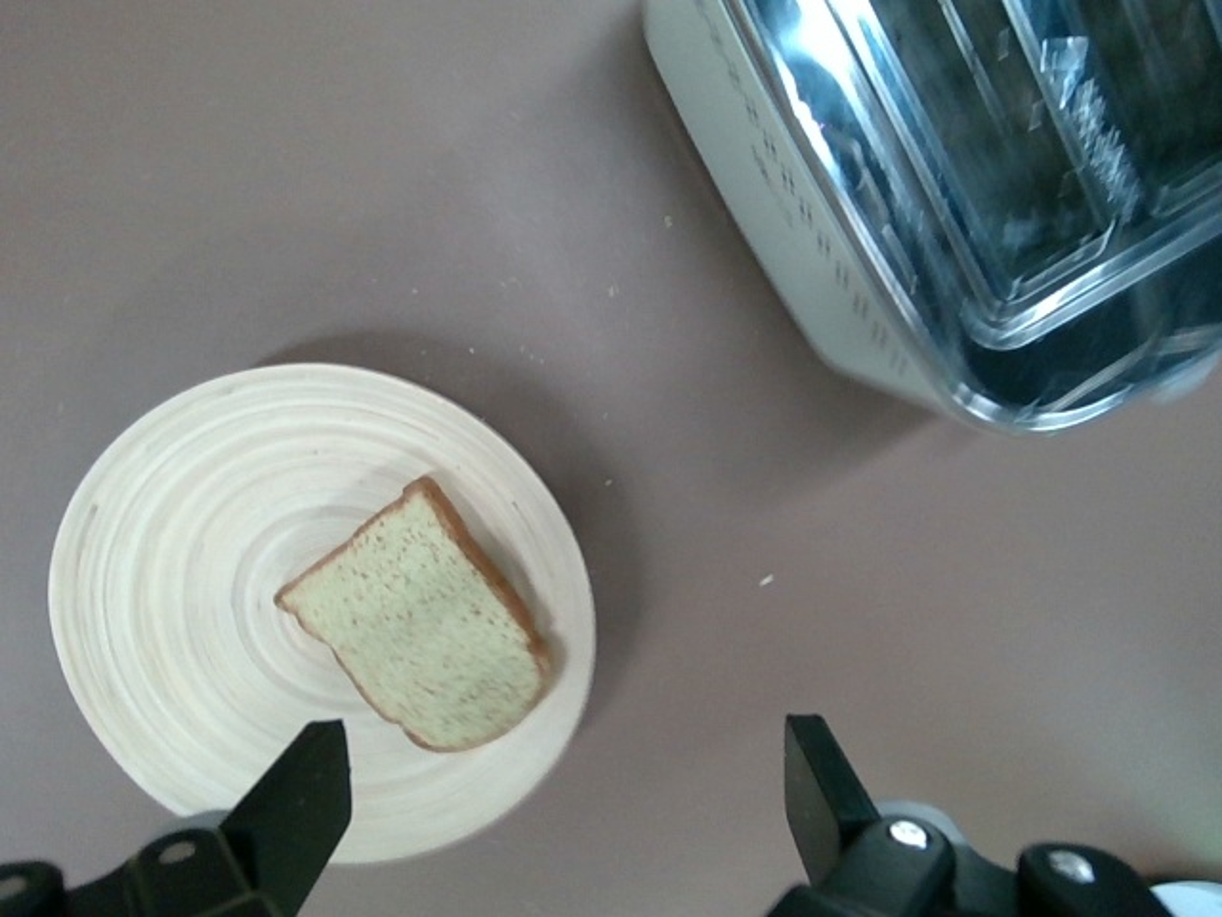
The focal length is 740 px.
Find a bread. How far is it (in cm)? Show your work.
Location: (426, 625)
Endpoints: (351, 537), (507, 730)
Size in the image = sqrt((507 - 351)**2 + (730 - 537)**2) = 248 px
Real size ~ 13.9 cm
Depth = focal length * real size / size in the image = 740 * 13.9 / 248 = 41.5 cm
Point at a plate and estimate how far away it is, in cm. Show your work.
Location: (256, 469)
Endpoints: (59, 529), (588, 684)
Size in the image = sqrt((588 - 59)**2 + (684 - 529)**2) = 551 px
Real size ~ 29.9 cm
Depth = focal length * real size / size in the image = 740 * 29.9 / 551 = 40.2 cm
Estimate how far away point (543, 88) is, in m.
0.373
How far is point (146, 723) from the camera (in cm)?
43.5
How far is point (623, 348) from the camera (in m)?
0.404
